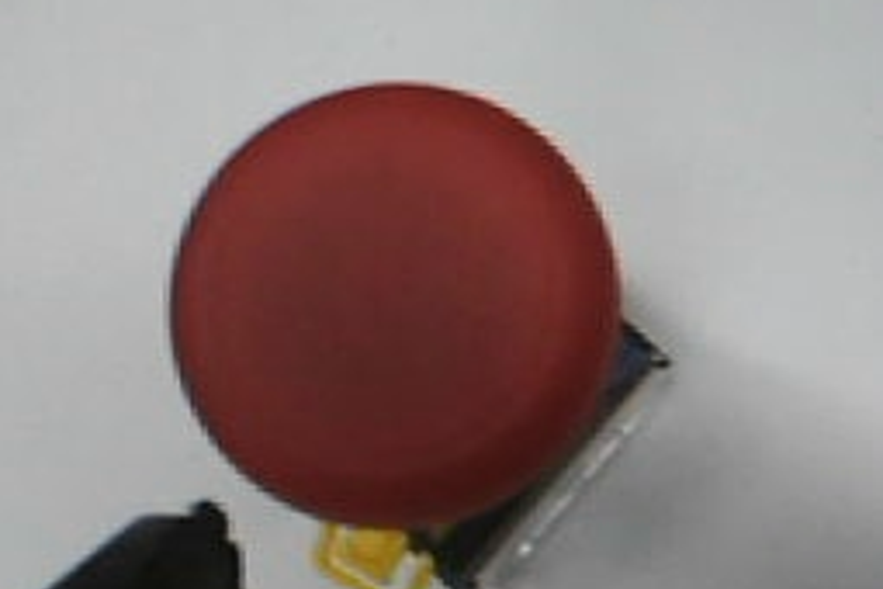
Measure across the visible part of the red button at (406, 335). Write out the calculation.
Real size ~ 3.7 cm
Edges: (246, 476), (583, 182)
Size in pixels = sqrt((583 - 246)**2 + (476 - 182)**2) = 447 px
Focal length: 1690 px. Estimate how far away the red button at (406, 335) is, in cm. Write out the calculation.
Distance = focal length * real size / size in pixels = 1690 * 3.7 / 447 = 14.0 cm
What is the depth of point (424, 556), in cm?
17.5
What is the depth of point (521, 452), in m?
0.14
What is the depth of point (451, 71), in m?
0.23
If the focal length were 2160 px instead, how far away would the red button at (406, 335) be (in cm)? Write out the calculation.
Distance = focal length * real size / size in pixels = 2160 * 3.7 / 447 = 17.9 cm
